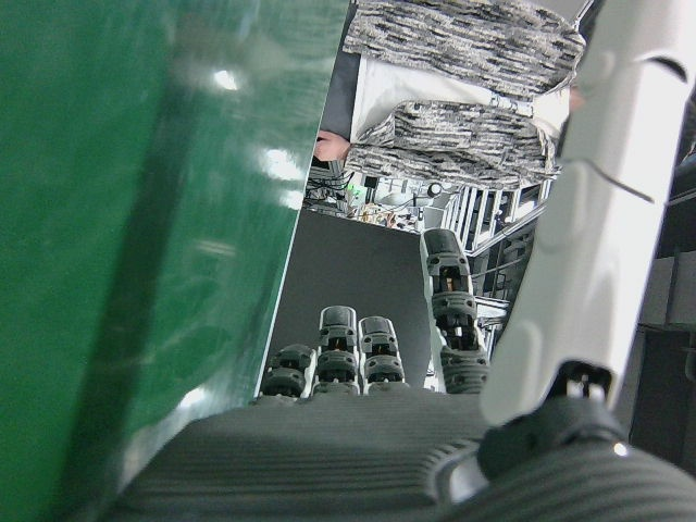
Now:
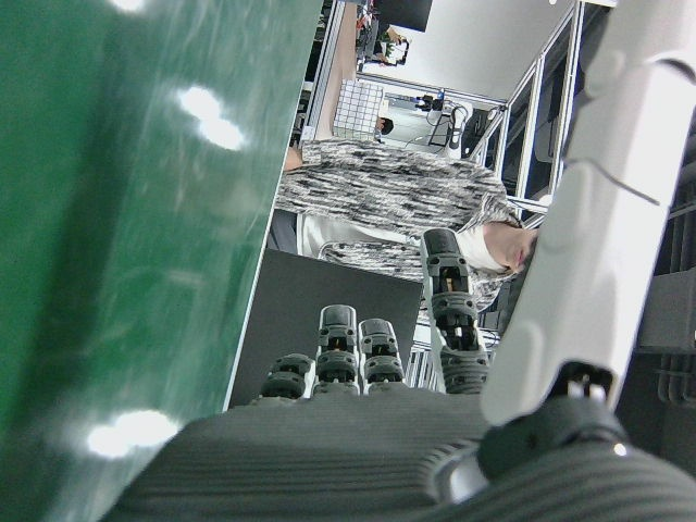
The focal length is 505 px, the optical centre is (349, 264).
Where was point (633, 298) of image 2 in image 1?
on the gripper
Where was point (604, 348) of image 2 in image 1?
on the gripper
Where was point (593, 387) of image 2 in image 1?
on the gripper
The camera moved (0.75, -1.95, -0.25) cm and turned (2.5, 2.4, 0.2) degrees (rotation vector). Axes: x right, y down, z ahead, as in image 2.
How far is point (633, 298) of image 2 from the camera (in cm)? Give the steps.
In image 1: it moves with the camera, so can't triangulate
Depth by eye ≈ 6.8 cm
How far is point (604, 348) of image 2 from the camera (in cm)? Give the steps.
In image 1: it moves with the camera, so can't triangulate
Depth by eye ≈ 6.7 cm
